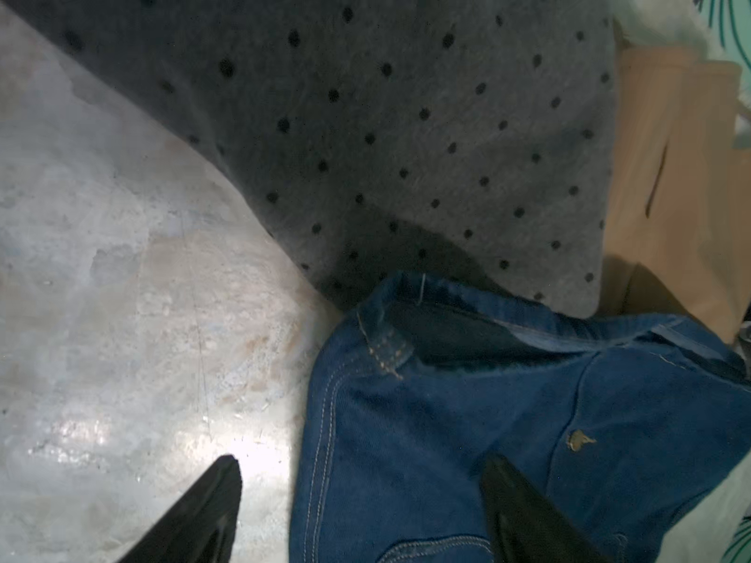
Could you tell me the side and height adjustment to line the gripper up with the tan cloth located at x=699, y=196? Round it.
You'd go 24cm to the right and 4cm up.

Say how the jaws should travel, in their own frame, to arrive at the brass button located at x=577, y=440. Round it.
It's 18cm to the right, 14cm down and 11cm forward in the gripper's frame.

